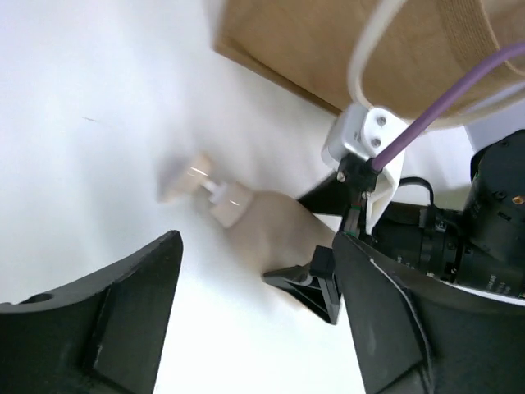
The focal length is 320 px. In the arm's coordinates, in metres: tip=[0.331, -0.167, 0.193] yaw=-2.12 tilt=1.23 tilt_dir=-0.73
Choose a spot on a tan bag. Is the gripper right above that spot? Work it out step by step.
Tan bag: at (298, 43)
Going straight down, the gripper lands at: (168, 272)
Offset right in the picture ≈ 0.100 m
Offset up in the picture ≈ 0.257 m
Picture right, in the arm's axes = (cos(yaw), sin(yaw)) = (cos(-2.12), sin(-2.12)) = (-0.522, -0.853)
Picture up, in the arm's axes = (-sin(yaw), cos(yaw)) = (0.853, -0.522)
Move = offset right × picture right + offset up × picture up = 0.100 × (-0.522, -0.853) + 0.257 × (0.853, -0.522) = (0.167, -0.219) m
New position = tip + move = (0.331, -0.167) + (0.167, -0.219) = (0.498, -0.386) m
Length of the move = √(0.167² + (-0.219)²) = 0.275 m
Lined up (within 0.02 m)? 0.275 ≥ 0.02, so no
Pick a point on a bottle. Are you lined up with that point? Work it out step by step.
Bottle: at (272, 231)
Going straight down, the gripper lands at: (168, 272)
Offset right in the picture ≈ 0.085 m
Offset up in the picture ≈ 0.041 m
Picture right, in the arm's axes = (cos(yaw), sin(yaw)) = (cos(-2.12), sin(-2.12)) = (-0.522, -0.853)
Picture up, in the arm's axes = (-sin(yaw), cos(yaw)) = (0.853, -0.522)
Move = offset right × picture right + offset up × picture up = 0.085 × (-0.522, -0.853) + 0.041 × (0.853, -0.522) = (-0.009, -0.094) m
New position = tip + move = (0.331, -0.167) + (-0.009, -0.094) = (0.322, -0.261) m
Length of the move = √((-0.009)² + (-0.094)²) = 0.094 m
Lined up (within 0.02 m)? 0.094 ≥ 0.02, so no
